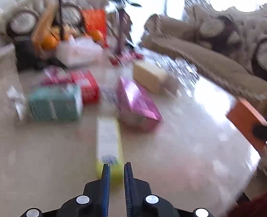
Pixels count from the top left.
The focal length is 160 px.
Could you figure out which of the spot at (124, 204) and the long yellow carton at pixel (109, 144) is farther away?
=> the long yellow carton at pixel (109, 144)
distance from the spot at (208, 188) to the long yellow carton at pixel (109, 144)?
=> 5.5 inches
How far away from the viewer does the spot at (164, 32) sit?
=> 54.9 inches
Give me the depth of the spot at (7, 140).
=> 7.9 inches
Which of these two is further from the camera: the spot at (231, 74), the spot at (244, 165)?
=> the spot at (231, 74)
